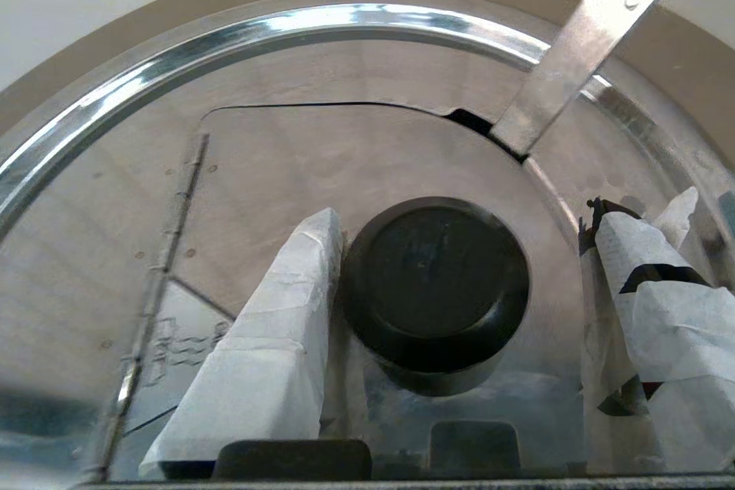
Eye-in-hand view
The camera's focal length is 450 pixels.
Which side of the black knob would I tap, left or right as seen in the image, to move it farther from the lid? Left.
Which way in the image would the black knob need to slide to cover the lid, right or left? Left.
If you set aside whichever of the lid and the black knob is farther from the camera, is the black knob what remains? Yes.
If the black knob were picked up and set down right beside the lid, would it have moved mostly toward the camera or away from the camera? Away from the camera.
